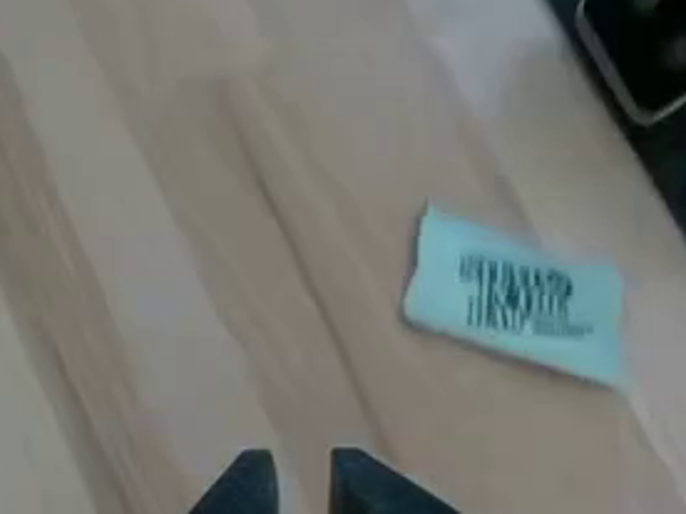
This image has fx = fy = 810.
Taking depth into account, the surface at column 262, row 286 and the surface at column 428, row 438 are 5.8cm apart.
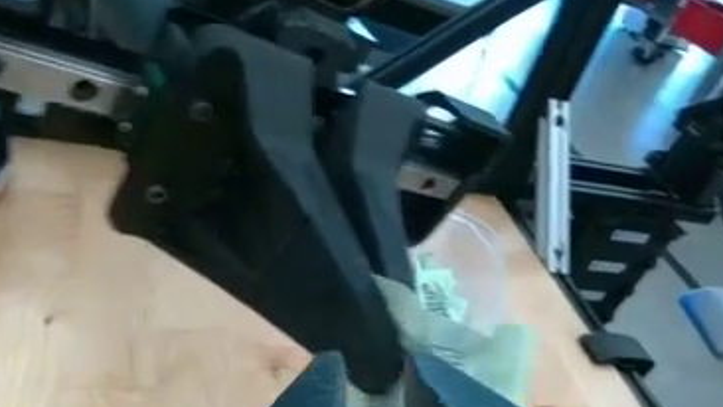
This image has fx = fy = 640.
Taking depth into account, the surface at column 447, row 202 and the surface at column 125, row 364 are 20.4cm apart.
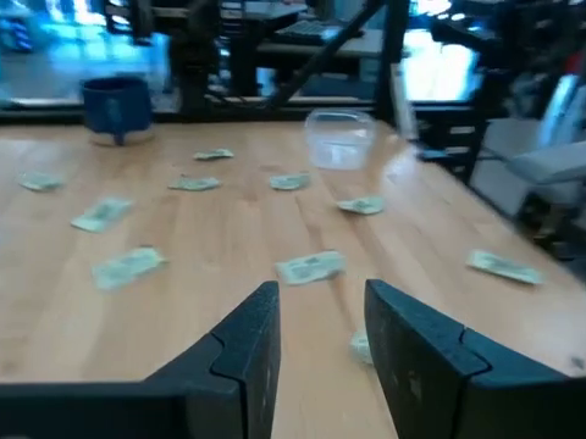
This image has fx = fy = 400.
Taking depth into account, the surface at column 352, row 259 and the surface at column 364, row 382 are 13.8cm apart.
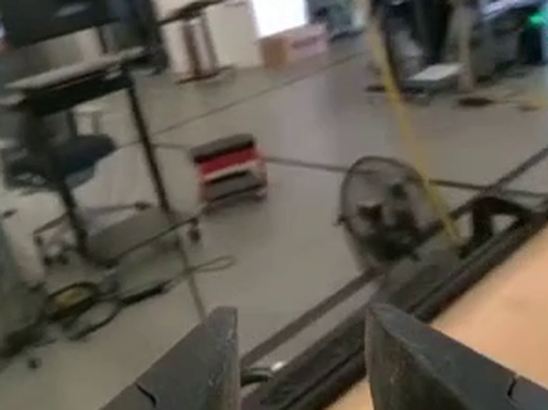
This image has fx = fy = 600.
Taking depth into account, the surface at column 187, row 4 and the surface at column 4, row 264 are 452.1cm apart.
